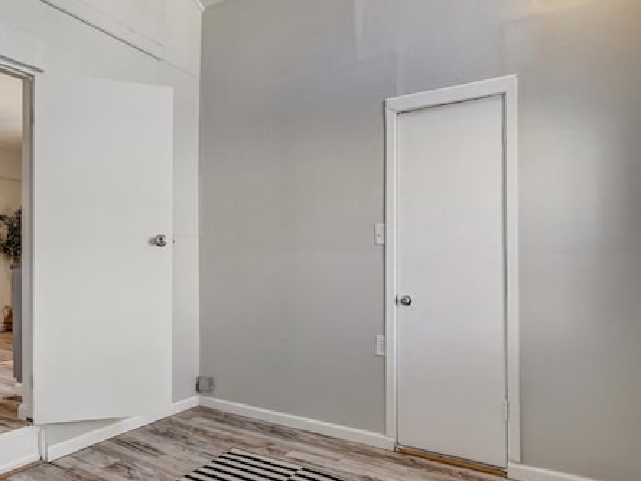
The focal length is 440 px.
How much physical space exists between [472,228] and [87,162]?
2191mm

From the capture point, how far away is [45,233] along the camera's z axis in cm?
237

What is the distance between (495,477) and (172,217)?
246cm

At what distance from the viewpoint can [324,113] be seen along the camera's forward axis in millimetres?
2935

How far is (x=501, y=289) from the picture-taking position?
2358 mm

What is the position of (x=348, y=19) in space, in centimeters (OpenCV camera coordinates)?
(17, -138, 287)

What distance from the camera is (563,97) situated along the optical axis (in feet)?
7.40

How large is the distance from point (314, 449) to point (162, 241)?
5.19ft

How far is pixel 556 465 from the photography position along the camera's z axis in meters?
2.19

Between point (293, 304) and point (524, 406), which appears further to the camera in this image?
point (293, 304)

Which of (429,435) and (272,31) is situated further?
(272,31)

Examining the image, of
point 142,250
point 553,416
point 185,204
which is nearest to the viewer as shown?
point 553,416

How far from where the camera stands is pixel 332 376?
2833mm

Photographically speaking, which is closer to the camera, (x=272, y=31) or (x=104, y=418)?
(x=104, y=418)

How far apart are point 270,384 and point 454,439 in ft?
4.12

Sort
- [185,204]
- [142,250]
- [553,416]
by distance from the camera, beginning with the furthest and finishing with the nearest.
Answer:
[185,204] > [142,250] > [553,416]

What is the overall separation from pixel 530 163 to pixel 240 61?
2137 mm

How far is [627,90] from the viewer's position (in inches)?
83.7

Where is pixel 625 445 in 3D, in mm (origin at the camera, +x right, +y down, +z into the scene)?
(1404, 948, 2062)

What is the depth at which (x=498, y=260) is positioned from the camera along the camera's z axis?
237 cm

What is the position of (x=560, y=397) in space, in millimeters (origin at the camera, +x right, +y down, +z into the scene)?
(1182, 780, 2204)

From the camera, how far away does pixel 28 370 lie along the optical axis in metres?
2.38

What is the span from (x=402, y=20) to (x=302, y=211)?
4.20 ft
